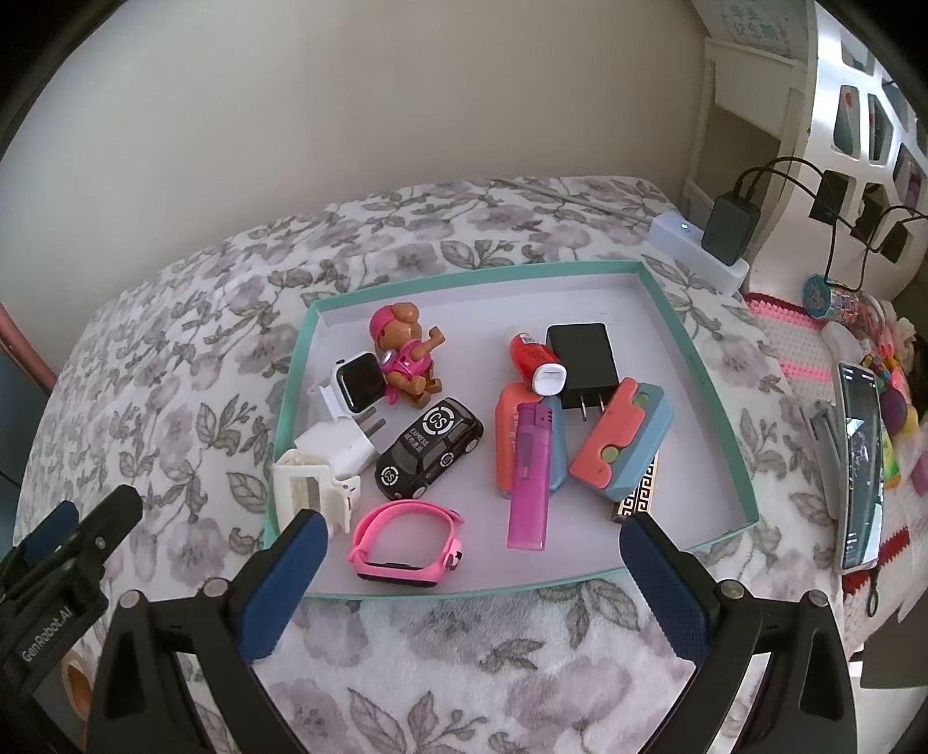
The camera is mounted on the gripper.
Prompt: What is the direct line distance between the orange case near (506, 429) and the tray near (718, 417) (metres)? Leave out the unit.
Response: 0.14

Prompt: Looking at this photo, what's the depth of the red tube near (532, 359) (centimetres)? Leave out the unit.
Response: 20

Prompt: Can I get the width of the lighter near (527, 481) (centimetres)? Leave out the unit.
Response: 2

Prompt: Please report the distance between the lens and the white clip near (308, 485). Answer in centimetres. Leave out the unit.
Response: 18

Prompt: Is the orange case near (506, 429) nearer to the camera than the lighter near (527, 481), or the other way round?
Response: lighter

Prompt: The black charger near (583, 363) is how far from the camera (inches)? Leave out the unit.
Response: 9

